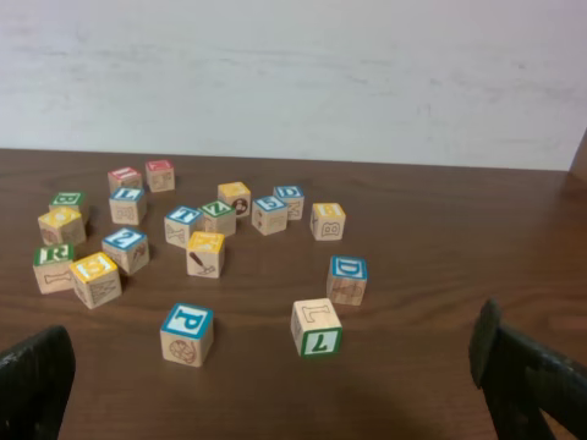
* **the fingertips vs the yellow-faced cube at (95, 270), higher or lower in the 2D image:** lower
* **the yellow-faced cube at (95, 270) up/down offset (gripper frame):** 100 millimetres down
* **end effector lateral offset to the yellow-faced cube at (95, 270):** 142 millimetres to the left
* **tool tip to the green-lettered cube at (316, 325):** 199 millimetres
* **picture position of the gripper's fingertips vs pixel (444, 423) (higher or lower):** higher
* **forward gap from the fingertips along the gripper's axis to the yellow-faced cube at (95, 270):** 201 millimetres
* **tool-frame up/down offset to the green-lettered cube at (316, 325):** 118 millimetres down
